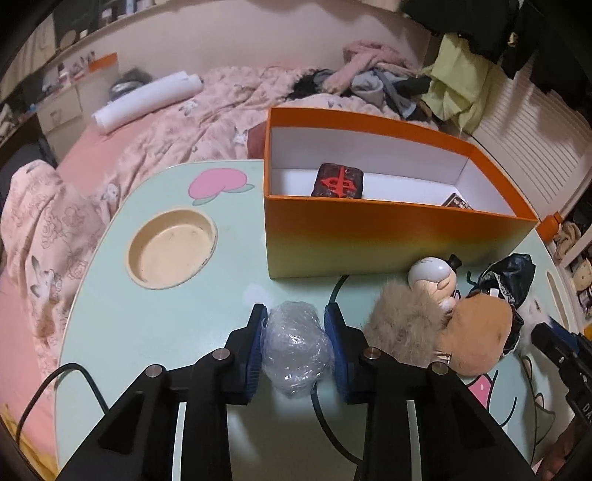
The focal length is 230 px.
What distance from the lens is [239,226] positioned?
0.166 metres

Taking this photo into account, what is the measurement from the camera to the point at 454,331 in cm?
9.8

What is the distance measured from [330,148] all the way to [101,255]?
220mm

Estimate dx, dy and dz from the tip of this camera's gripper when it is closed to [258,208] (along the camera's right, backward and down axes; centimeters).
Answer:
(-3.0, -4.9, -7.1)

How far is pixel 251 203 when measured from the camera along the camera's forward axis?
182mm

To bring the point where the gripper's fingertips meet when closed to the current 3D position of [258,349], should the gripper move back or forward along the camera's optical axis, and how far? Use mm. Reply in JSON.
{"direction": "back", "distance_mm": 38}

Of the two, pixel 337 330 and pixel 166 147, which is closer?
pixel 337 330

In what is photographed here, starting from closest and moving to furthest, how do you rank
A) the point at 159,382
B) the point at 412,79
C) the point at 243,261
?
1. the point at 159,382
2. the point at 243,261
3. the point at 412,79

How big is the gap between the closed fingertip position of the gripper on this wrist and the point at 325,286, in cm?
2.5

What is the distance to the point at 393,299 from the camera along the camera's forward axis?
3.58 inches

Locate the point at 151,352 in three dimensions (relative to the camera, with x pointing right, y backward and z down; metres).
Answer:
(-0.083, -0.103, 0.057)

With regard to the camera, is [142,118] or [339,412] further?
[142,118]

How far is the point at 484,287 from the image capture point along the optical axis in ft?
0.403

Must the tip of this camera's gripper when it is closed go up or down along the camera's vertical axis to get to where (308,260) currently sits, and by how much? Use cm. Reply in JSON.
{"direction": "up", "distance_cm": 3.1}

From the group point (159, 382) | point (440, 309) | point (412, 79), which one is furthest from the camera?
point (412, 79)

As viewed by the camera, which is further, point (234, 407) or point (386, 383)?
point (234, 407)

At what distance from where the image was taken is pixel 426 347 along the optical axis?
0.277 feet

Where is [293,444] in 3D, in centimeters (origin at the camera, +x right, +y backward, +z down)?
(-0.2, -8.4, 9.4)

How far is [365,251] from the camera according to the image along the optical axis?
12.2 cm

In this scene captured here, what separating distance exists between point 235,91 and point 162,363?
77.7cm

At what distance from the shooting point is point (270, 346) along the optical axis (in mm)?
96

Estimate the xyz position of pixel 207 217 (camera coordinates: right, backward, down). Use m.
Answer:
(-0.069, -0.167, -0.028)

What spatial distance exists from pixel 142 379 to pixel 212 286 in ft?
0.265

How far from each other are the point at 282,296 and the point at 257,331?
4.1 cm

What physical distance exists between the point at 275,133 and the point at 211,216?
0.088 meters

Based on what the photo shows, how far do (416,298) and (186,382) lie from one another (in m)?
0.099

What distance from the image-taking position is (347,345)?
8.3 centimetres
